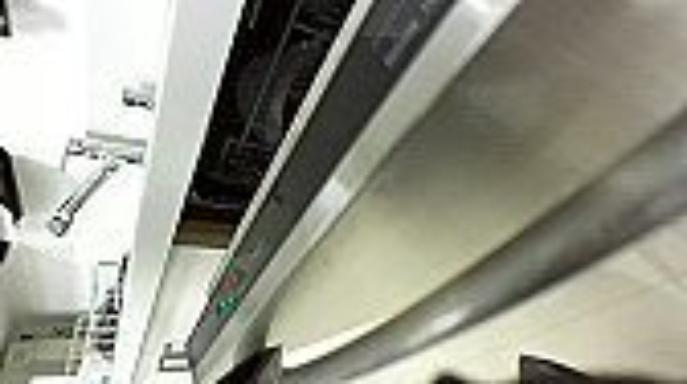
Say the depth of point (218, 71).
(a) 35.9 inches (b) 16.6 inches (c) 11.2 inches (d) 24.4 inches
Answer: (c)
In this image, which is closer: point (644, 194) or point (554, 255)?
(a) point (644, 194) (b) point (554, 255)
Answer: (a)
Is it point (136, 267) or point (603, 165) that's closer to the camera?
(a) point (603, 165) (b) point (136, 267)
Answer: (a)
Find the distance between the bar handle at (533, 271) and the camera.
(a) 6.3 inches (b) 1.0 inches (c) 3.4 inches (d) 1.8 inches
Answer: (a)
Distance of point (484, 55) from the lens?
(a) 6.1 inches (b) 23.8 inches (c) 12.1 inches (d) 3.1 inches
Answer: (a)
Where along the depth axis is point (570, 238), counting from the camera?
(a) 1.5 inches (b) 0.8 inches (c) 3.0 inches (d) 5.8 inches
Answer: (d)
Roughly how far is the bar handle at (533, 271) from point (603, 165) in the actual scene?
(a) 1.1 inches (b) 2.0 inches
Answer: (b)
How far apart, point to point, are point (554, 255) and point (644, 194)?
(a) 2.4 inches (b) 1.5 inches
Answer: (b)
